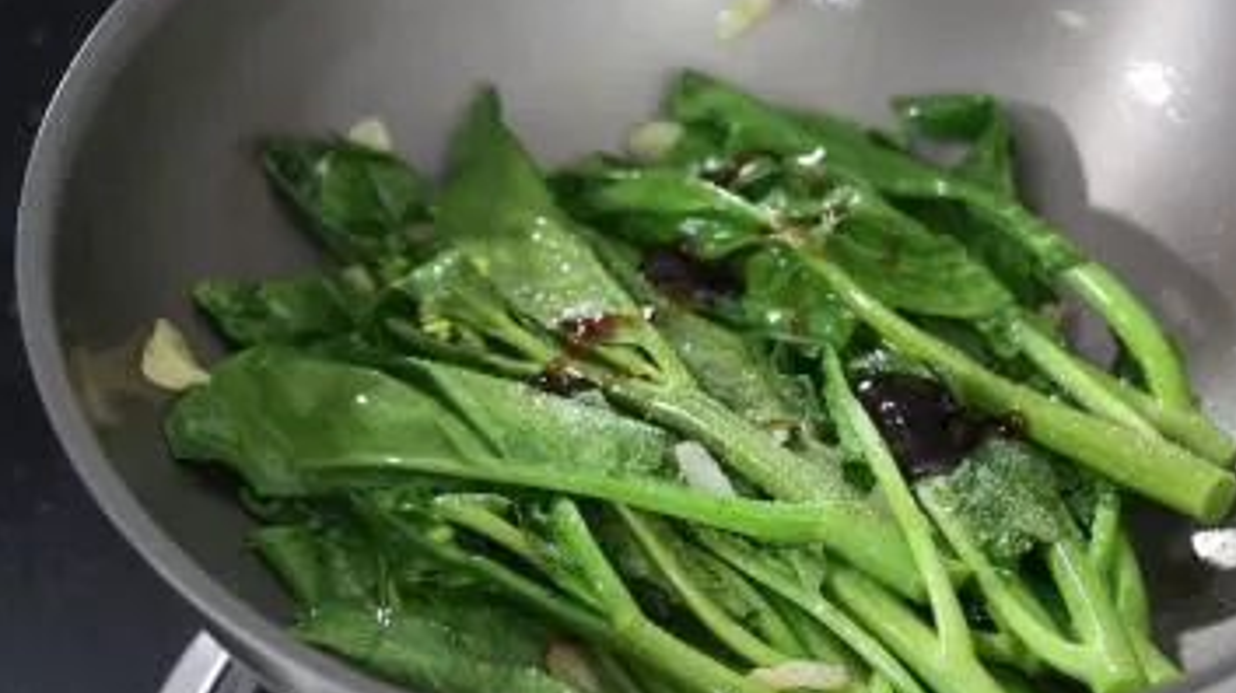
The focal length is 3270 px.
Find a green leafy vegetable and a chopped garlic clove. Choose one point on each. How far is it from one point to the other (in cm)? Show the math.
Green leafy vegetable: at (702, 428), depth ≈ 70.4 cm
Chopped garlic clove: at (803, 677), depth ≈ 67.7 cm
Difference across the image ≈ 5.5 cm
Depth difference = 70.4 − 67.7 = 2.7 cm
Straight-line distance = √(difference across the image² + depth difference²) = √(5.5² + 2.7²) = 6.1 cm
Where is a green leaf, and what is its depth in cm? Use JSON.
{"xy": [463, 659], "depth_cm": 65.7}
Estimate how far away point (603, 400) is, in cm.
71.3
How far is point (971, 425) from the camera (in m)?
0.719
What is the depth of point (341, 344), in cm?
72.3
